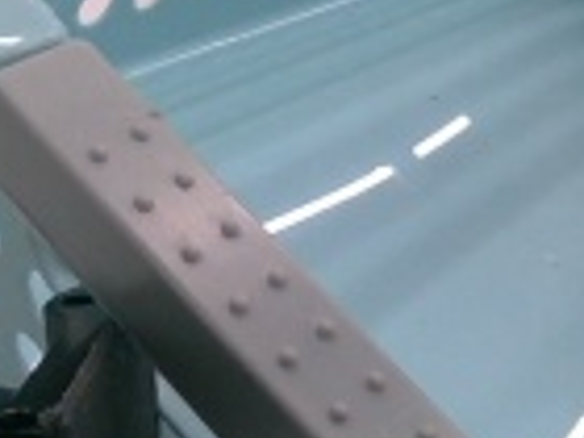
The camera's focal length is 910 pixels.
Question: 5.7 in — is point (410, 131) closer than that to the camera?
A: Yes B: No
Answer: B

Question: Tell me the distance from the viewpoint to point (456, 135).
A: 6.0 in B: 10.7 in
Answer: B

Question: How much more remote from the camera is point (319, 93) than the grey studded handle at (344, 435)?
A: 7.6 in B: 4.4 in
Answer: A

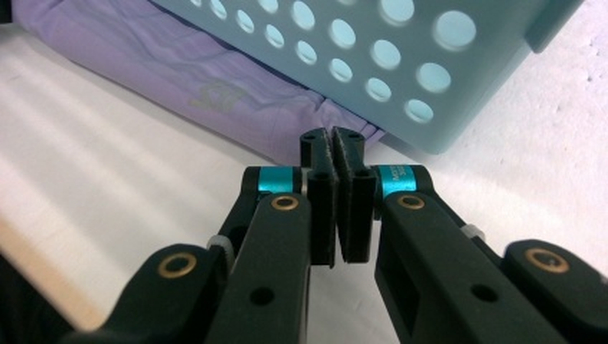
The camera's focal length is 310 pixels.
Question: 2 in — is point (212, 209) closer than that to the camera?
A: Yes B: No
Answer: B

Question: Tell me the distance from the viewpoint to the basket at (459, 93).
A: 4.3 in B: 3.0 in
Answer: B

